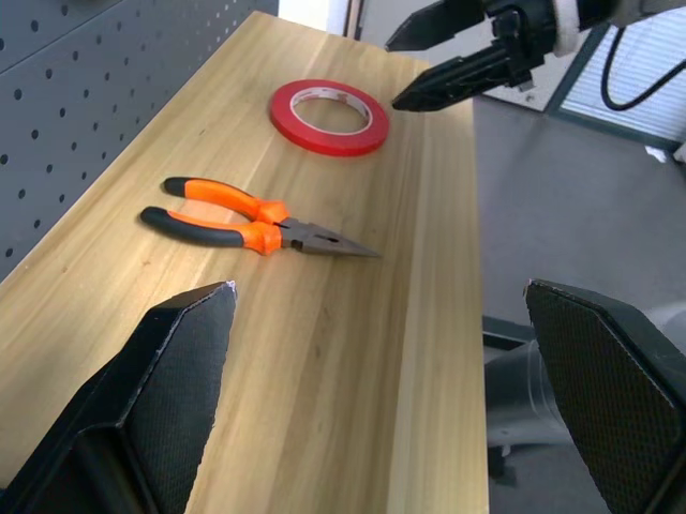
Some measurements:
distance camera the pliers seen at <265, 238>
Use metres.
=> approx. 0.286 metres
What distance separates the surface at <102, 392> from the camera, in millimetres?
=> approx. 60 millimetres
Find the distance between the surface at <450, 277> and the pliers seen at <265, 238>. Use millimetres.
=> approx. 142 millimetres
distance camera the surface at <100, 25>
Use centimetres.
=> approx. 26.0 centimetres
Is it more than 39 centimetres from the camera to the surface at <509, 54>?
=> no
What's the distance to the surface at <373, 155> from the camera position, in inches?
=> approx. 15.7 inches
